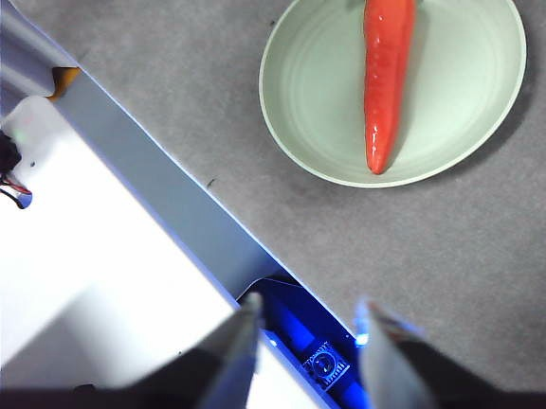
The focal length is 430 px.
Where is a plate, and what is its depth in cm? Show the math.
Location: (445, 103)
Opposite edges: (259, 94), (518, 94)
Apparent size = 518 - 259 = 259 px
Real size: about 18.9 cm
Distance from the camera = focal length * real size / apparent size = 430 * 18.9 / 259 = 31.4 cm
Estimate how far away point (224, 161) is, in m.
0.368
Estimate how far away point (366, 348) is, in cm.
11.5
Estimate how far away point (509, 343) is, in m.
0.277
